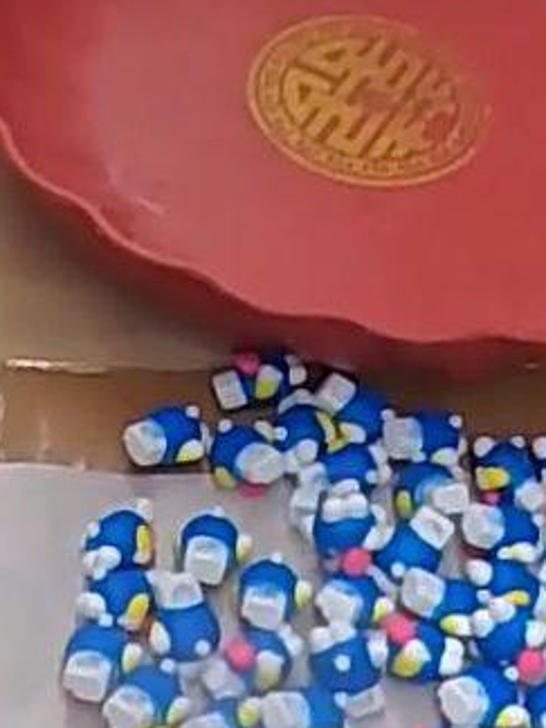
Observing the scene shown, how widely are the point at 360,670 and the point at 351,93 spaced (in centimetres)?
18.5

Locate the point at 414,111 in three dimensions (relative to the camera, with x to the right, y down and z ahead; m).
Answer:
(0.040, -0.072, 0.394)

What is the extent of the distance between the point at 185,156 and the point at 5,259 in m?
0.064

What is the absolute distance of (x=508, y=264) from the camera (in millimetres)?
379

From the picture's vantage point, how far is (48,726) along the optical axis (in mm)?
272

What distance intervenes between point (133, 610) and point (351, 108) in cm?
17.6

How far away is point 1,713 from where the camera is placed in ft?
0.900

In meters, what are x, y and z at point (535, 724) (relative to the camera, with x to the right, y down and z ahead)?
(0.054, 0.075, 0.278)

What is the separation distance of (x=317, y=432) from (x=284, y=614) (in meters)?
0.049

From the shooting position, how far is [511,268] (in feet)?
1.244

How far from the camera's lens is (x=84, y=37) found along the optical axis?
1.300 feet

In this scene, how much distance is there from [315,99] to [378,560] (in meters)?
0.154

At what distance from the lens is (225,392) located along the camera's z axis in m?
0.325

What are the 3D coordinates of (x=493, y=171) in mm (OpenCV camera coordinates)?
(61, -54, 385)

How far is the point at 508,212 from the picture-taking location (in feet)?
1.251

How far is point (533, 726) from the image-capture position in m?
0.278

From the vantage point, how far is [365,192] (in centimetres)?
38.1
